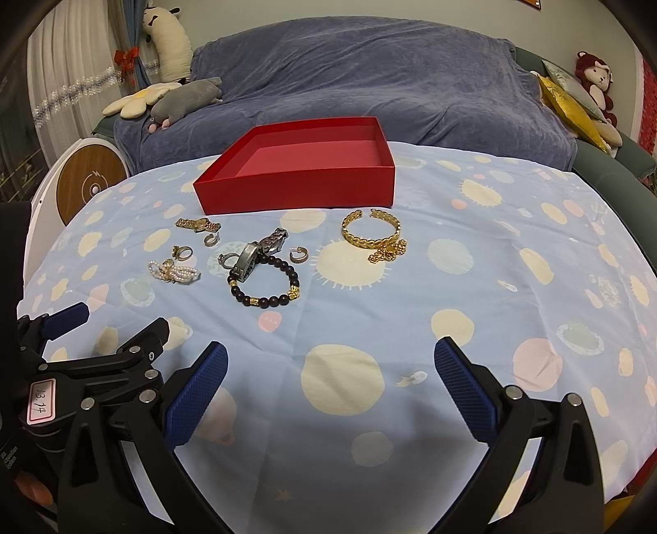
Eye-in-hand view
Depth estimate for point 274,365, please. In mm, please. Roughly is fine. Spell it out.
one hundred fifty-nine millimetres
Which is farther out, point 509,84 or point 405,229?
point 509,84
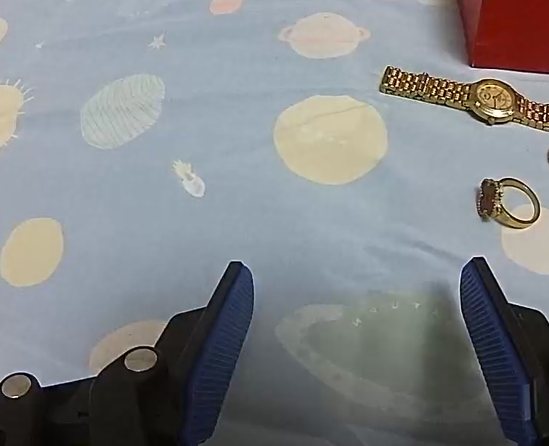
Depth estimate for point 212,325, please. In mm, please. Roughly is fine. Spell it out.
ninety-six millimetres
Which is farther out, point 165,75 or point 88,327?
point 165,75
